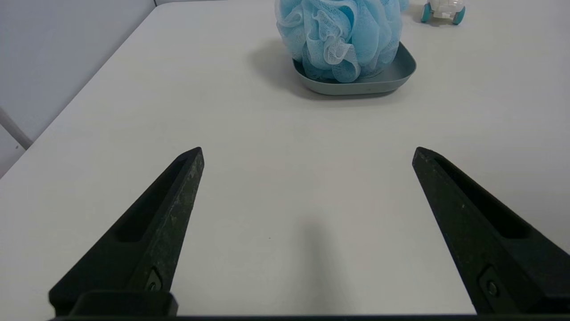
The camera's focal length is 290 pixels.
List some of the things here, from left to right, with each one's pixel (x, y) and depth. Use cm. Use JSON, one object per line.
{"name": "blue mesh bath sponge", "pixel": [342, 41], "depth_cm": 25.9}
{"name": "gray plastic tray", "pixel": [404, 65], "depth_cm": 32.2}

